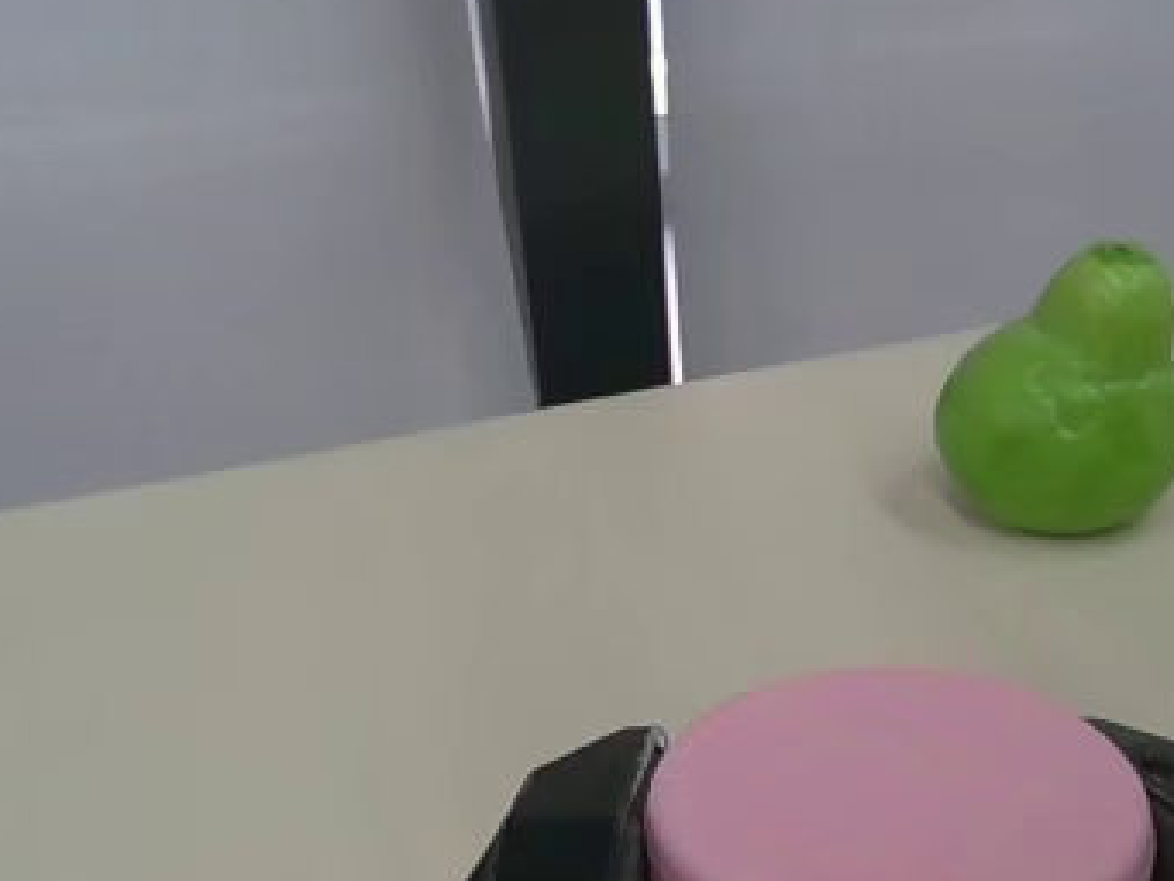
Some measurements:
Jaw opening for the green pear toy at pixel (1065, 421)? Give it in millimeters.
77mm
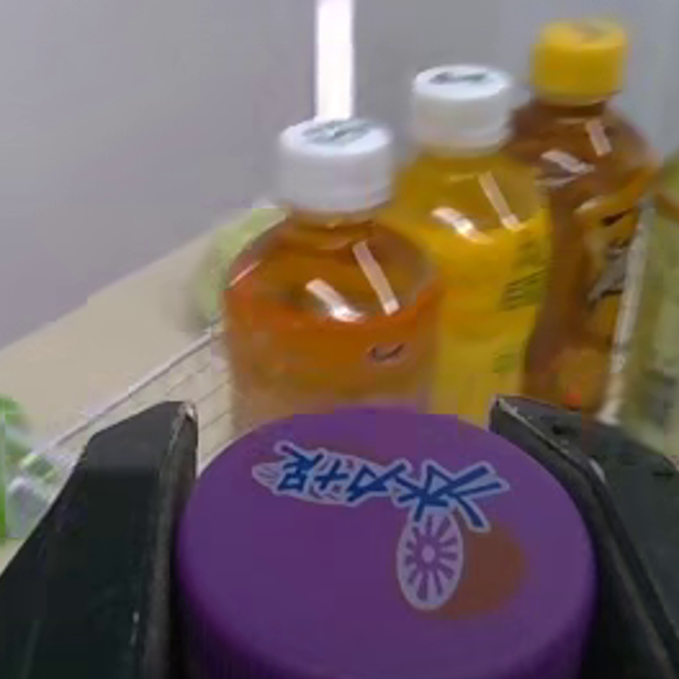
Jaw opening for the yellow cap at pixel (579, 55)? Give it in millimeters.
29mm
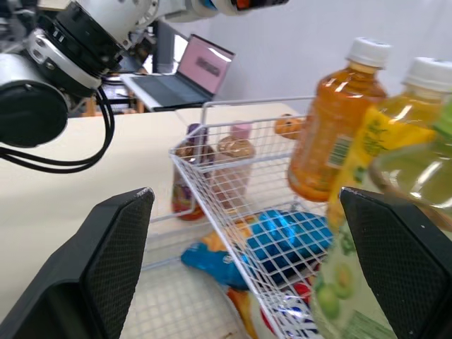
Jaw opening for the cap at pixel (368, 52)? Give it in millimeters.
22mm
